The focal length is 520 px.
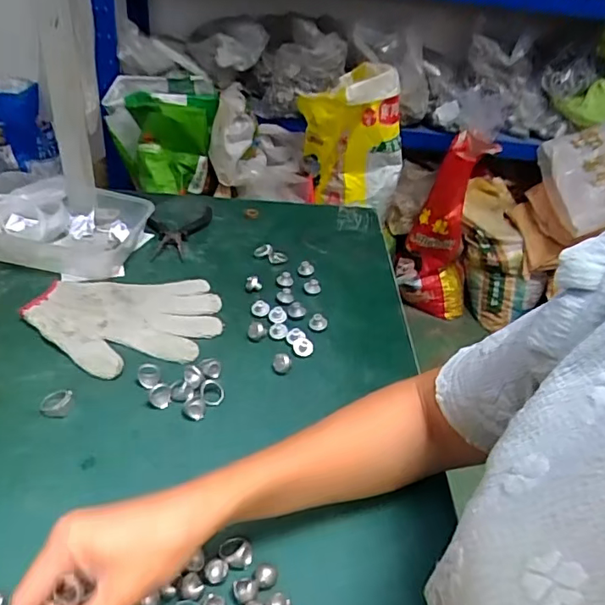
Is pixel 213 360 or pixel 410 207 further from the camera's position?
pixel 410 207

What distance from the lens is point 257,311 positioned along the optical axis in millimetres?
612

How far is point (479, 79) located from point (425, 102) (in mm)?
213

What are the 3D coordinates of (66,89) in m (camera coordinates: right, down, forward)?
(-0.310, -0.280, 0.686)

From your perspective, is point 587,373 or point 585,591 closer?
point 585,591

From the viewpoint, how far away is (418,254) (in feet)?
5.958

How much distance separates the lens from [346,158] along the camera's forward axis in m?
1.592

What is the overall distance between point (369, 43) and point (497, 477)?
5.571 feet

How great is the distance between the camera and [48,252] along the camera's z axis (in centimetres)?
62.9

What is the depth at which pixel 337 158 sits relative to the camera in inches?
66.31

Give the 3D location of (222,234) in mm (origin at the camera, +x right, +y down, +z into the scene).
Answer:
(-117, -99, 760)

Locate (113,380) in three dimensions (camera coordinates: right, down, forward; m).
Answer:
(-0.186, 0.076, 0.512)

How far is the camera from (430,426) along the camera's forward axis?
401 mm

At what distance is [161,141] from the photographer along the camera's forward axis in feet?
5.575

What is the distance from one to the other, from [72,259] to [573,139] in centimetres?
166.7

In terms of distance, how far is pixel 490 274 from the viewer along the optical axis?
191.3cm

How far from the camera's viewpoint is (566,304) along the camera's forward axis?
27.9 centimetres

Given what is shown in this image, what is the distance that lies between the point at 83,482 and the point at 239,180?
1.315 m

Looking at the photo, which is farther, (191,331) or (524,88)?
(524,88)

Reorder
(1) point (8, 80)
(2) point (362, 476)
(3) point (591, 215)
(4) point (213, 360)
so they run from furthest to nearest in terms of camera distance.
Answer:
(1) point (8, 80) > (3) point (591, 215) > (4) point (213, 360) > (2) point (362, 476)

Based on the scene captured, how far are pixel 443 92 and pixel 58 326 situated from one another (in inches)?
67.58

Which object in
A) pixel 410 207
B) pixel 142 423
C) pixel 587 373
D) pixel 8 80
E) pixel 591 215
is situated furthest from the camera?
pixel 8 80

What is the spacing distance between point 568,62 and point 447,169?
0.705 m
